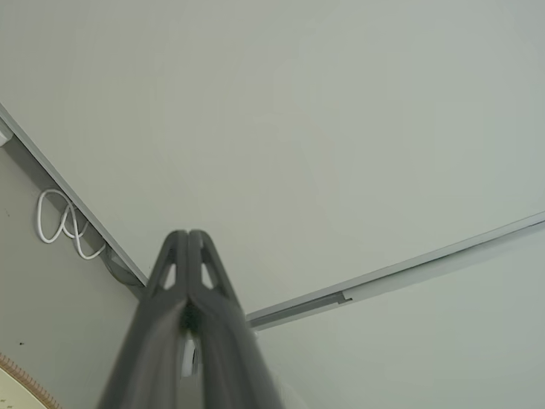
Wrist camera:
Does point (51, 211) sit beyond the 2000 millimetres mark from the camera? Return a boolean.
False
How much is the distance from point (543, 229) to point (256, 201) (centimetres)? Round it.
61 centimetres
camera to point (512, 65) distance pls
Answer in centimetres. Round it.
71 centimetres.
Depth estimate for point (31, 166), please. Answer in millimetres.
Approximately 730 millimetres.
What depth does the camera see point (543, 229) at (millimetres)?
881 millimetres or so.
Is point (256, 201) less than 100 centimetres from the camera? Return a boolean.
True
